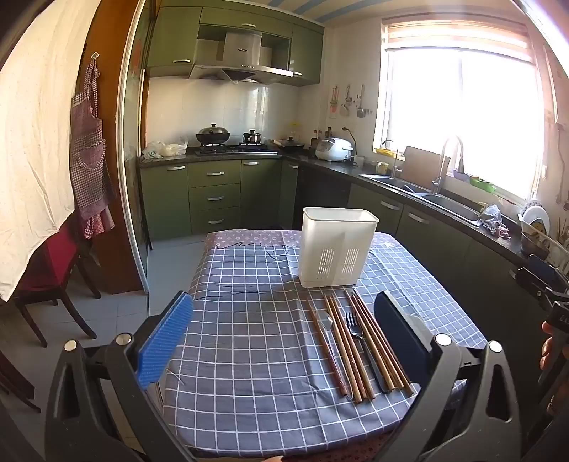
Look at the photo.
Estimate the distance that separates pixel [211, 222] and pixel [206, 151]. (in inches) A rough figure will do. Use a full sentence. The Euclidean distance from pixel [211, 222] to pixel [206, 151] measures 26in.
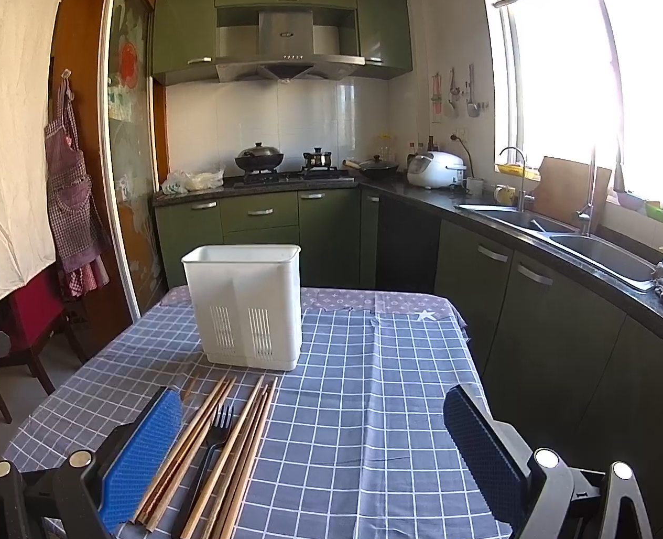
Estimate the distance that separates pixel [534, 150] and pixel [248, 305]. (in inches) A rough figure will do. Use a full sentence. The Euclidean distance from pixel [534, 150] to pixel [248, 305] measures 64in.
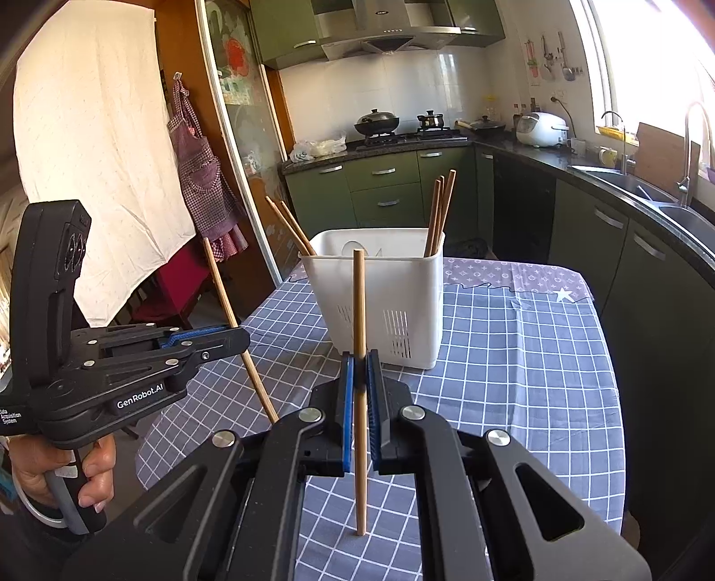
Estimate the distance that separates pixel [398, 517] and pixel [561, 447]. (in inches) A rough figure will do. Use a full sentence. The Euclidean distance from pixel [398, 517] to pixel [561, 447] measures 7in.
